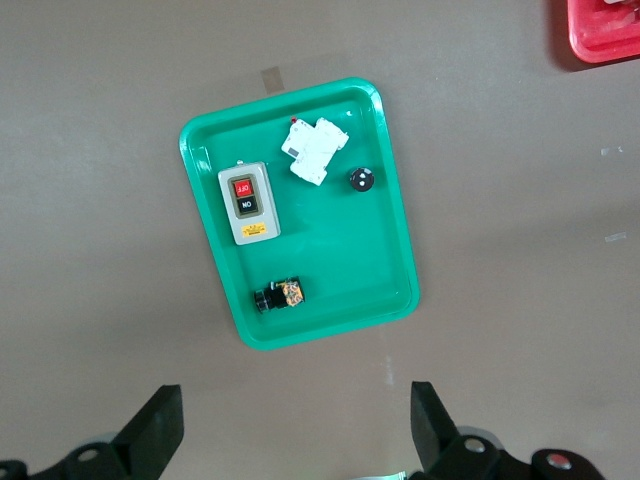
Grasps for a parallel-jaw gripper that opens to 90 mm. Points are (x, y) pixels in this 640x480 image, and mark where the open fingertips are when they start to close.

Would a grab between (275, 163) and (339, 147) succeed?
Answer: No

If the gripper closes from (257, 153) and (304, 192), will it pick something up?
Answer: No

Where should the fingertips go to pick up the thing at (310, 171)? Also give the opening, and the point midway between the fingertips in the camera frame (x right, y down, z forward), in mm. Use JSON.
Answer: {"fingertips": [[285, 159], [346, 129]], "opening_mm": 90, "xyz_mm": [-9, -132, 514]}

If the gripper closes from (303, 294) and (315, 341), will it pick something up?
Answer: No

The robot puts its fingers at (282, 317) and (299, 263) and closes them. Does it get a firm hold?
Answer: Yes

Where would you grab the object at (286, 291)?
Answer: [[255, 307], [303, 277]]

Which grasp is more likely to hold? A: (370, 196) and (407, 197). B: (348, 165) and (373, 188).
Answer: B

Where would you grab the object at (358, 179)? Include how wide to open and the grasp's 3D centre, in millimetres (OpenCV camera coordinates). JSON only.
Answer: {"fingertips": [[350, 195], [369, 161]], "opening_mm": 50, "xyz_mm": [48, -87, 513]}

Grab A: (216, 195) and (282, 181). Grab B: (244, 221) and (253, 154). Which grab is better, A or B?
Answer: A

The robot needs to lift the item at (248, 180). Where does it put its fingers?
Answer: [[223, 208], [281, 194]]

